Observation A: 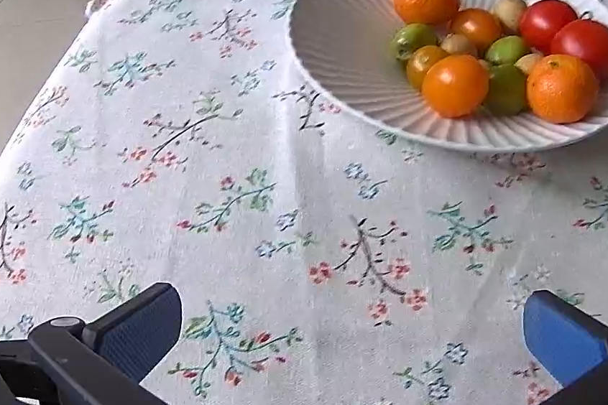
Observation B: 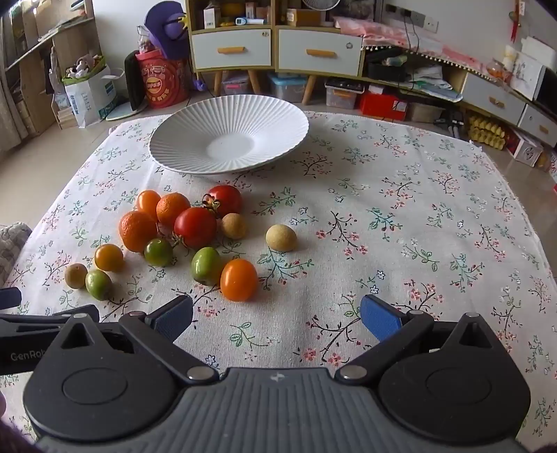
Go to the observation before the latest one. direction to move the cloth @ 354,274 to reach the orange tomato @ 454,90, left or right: right
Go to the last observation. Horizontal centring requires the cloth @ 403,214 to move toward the left.
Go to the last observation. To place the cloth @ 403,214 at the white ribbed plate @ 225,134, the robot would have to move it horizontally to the left in the image.
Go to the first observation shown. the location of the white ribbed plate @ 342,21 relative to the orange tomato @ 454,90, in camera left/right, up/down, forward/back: 6 centimetres left, 5 centimetres up and 6 centimetres forward
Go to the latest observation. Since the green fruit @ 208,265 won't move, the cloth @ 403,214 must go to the left in the image to meet it.
